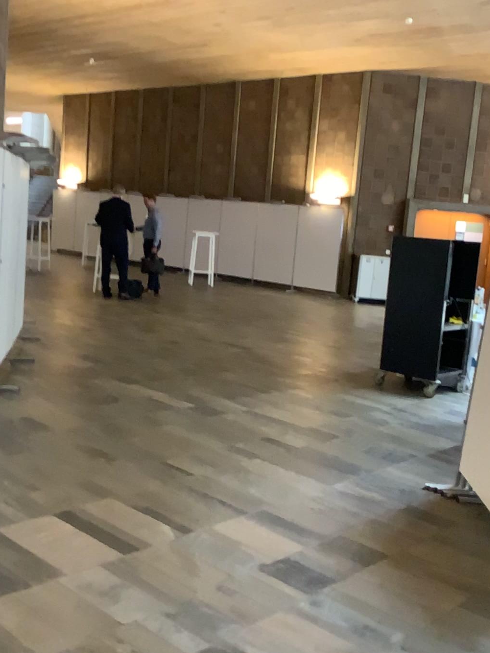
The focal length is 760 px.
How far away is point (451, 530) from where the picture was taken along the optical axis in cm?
404

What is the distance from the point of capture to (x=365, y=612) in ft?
10.2

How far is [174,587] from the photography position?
10.5 feet

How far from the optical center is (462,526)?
411 centimetres

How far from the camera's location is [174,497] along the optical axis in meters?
4.19

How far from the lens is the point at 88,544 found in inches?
138

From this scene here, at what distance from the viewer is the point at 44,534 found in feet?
11.8

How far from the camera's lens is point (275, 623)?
2.97 m

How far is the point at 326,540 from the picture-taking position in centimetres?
377
